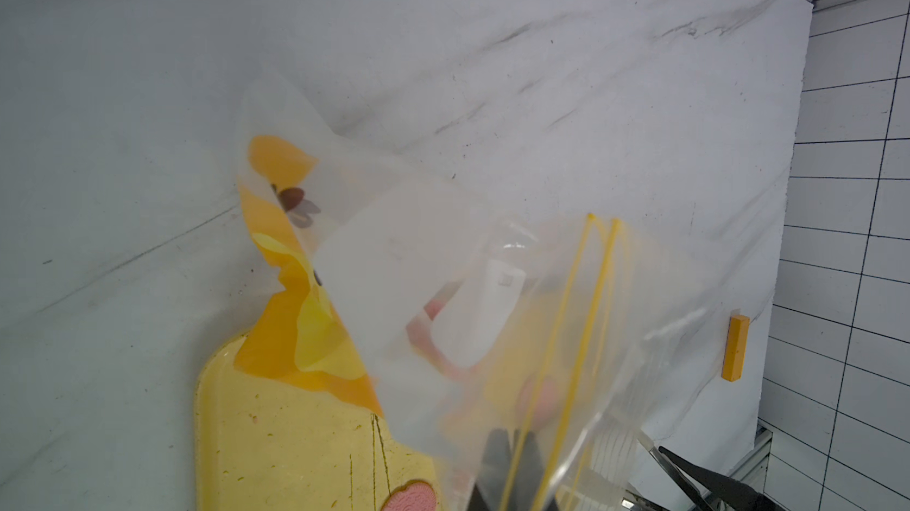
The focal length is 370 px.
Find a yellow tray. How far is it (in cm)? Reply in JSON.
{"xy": [301, 464], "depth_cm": 23.1}
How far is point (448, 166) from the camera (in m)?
0.26
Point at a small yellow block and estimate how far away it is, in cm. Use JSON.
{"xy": [739, 321], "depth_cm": 53.9}
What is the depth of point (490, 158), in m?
0.28
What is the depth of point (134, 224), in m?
0.17
